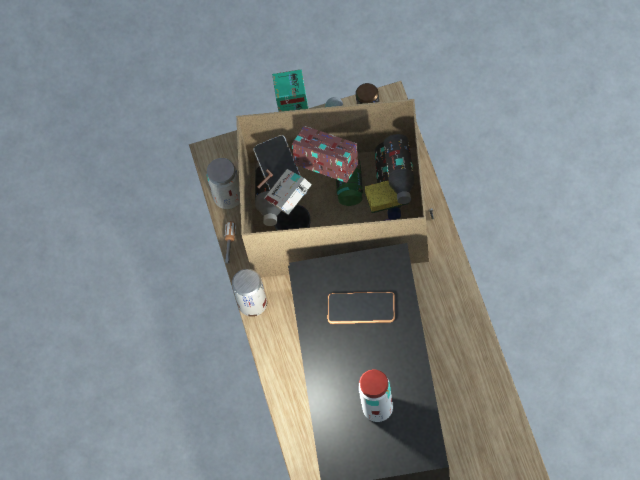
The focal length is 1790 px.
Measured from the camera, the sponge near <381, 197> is 3.99 m away.
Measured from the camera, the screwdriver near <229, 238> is 4.10 m away.
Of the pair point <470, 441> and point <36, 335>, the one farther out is point <36, 335>.
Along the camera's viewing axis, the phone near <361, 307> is 3.83 m out.
